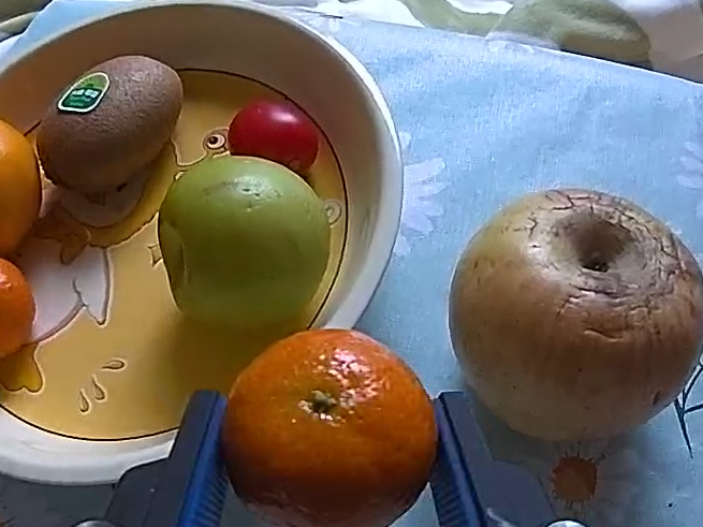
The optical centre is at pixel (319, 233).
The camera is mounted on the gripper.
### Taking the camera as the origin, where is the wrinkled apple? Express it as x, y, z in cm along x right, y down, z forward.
(6.0, 1.6, 14.5)

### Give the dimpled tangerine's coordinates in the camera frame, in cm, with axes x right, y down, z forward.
(0.1, 3.0, 10.4)

